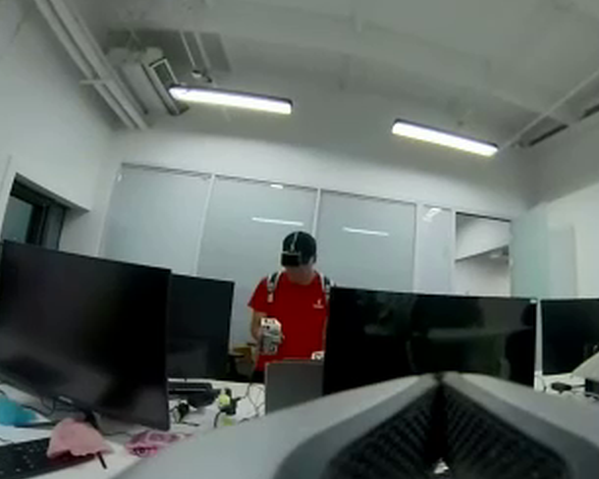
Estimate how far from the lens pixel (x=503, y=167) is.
approx. 336cm
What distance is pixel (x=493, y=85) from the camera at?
approx. 243cm
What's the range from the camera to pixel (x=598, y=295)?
approx. 191cm
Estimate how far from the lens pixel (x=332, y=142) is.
approx. 351cm
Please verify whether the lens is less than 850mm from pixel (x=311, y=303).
no
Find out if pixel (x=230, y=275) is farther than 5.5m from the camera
no
